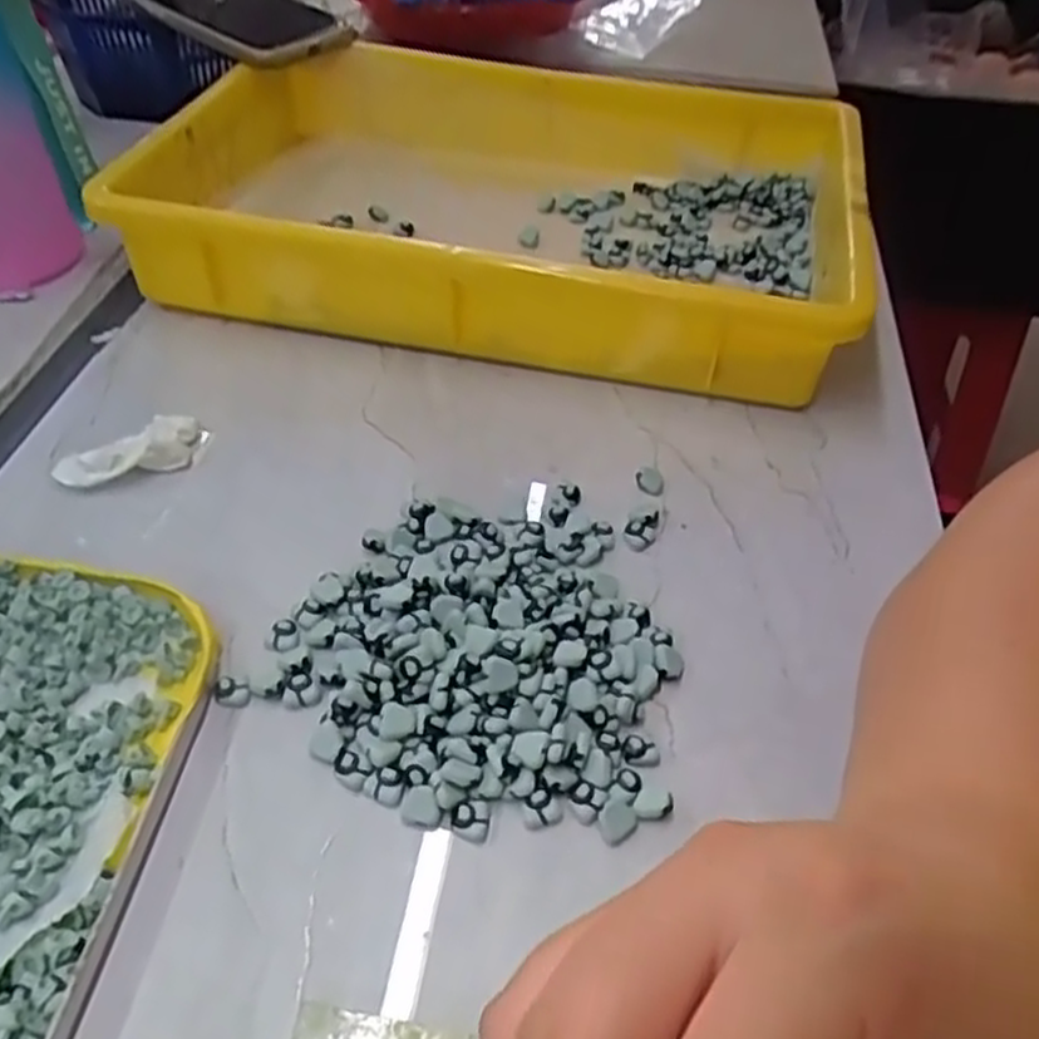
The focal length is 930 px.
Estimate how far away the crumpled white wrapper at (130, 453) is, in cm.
39.9
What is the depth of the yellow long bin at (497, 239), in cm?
50.8
